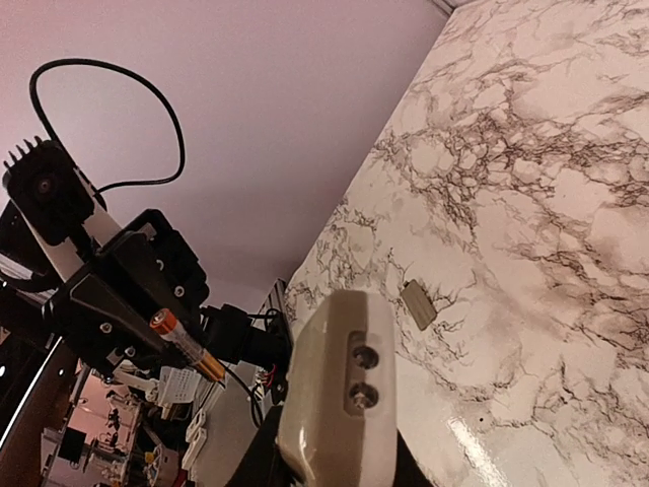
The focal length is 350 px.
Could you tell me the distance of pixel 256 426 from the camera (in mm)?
540

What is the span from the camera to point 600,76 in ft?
0.741

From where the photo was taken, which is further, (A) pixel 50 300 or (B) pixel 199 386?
(B) pixel 199 386

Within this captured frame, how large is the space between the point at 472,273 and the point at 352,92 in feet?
1.634

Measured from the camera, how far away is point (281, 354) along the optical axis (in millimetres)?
554

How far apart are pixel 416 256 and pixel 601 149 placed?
23.1cm

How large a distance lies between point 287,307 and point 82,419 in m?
3.655

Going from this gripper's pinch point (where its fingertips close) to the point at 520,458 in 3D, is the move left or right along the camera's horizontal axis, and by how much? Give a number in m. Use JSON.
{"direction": "right", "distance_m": 0.134}

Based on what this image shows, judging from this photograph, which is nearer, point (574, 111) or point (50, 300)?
point (50, 300)

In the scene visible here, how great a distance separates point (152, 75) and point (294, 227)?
1.398ft

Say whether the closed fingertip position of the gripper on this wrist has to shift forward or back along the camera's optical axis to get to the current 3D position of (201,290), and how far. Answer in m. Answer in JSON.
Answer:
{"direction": "forward", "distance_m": 0.124}

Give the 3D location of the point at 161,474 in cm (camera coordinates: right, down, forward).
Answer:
(-102.1, 153.5, 179.5)

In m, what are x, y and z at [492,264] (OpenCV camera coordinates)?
(0.155, 0.020, 0.281)

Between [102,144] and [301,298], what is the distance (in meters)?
0.495

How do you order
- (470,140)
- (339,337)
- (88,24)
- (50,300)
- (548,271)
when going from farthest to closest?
(88,24), (470,140), (548,271), (50,300), (339,337)

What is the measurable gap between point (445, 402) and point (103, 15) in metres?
0.815

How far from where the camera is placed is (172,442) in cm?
243.6

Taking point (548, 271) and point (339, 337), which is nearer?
point (339, 337)

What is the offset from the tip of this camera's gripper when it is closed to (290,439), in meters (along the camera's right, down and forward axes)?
(-0.007, -0.015, -0.037)

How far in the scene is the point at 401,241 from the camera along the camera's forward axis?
427 mm

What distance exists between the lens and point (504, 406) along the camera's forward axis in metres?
0.208

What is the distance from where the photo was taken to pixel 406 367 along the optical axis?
0.320m

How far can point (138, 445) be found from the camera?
8.867 ft

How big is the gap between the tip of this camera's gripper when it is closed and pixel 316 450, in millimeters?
48

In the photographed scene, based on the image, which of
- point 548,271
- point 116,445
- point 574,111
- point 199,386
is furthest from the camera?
point 116,445

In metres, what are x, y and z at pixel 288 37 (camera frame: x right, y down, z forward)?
(-0.055, -0.401, 0.608)

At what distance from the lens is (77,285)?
0.159 metres
